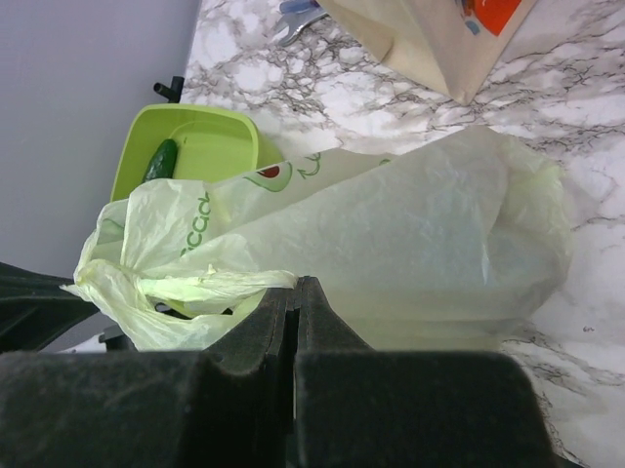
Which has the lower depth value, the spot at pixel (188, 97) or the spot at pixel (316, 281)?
spot at pixel (316, 281)
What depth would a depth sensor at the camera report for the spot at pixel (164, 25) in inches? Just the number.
29.2
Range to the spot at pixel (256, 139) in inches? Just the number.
18.2
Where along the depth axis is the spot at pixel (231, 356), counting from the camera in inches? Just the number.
3.0
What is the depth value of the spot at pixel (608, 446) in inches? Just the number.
11.6
